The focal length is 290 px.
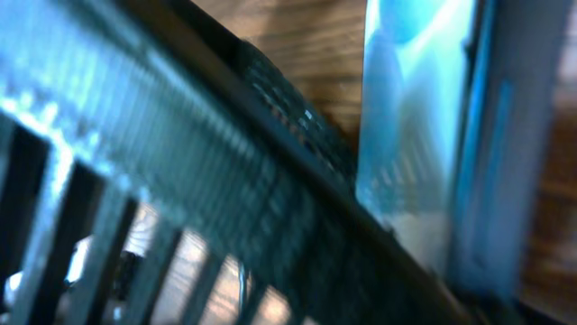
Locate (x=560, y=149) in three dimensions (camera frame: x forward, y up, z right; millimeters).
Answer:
(74, 3, 70)

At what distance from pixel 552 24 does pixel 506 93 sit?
18 mm

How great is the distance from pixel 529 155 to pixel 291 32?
103mm

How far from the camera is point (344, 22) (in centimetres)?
11.5

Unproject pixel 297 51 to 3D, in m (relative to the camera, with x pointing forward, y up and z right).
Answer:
(0.134, 0.050, 0.005)

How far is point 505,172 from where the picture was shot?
0.075m

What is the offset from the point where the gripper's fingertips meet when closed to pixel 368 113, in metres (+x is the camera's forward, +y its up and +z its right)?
(0.013, 0.052, 0.030)

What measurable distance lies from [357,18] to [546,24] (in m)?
0.058

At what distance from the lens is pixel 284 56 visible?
0.461ft

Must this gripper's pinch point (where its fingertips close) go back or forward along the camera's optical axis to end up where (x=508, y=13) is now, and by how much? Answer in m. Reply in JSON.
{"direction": "back", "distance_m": 0.020}

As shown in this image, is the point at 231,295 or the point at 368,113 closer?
the point at 368,113

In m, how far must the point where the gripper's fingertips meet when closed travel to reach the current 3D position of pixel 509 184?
0.068

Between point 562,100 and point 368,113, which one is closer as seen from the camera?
point 562,100

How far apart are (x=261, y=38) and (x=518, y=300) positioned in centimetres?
14.7

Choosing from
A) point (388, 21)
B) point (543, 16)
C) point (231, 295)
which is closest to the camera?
point (543, 16)

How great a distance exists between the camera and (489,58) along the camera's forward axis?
77 mm

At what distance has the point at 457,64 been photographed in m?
0.082

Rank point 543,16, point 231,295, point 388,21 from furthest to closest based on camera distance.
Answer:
point 231,295, point 388,21, point 543,16

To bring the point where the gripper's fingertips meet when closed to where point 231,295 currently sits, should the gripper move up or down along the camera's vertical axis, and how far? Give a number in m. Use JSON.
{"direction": "down", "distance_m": 0.058}

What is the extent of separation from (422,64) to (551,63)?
0.030 m

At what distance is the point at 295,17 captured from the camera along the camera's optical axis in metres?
0.133

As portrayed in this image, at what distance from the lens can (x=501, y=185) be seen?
2.97 inches

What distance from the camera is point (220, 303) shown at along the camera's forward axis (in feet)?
0.703

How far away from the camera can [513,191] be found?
75 mm

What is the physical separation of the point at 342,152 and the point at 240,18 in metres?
0.101

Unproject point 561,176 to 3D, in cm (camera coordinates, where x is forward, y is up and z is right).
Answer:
(7.4, -0.4, 7.0)

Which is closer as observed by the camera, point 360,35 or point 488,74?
point 488,74
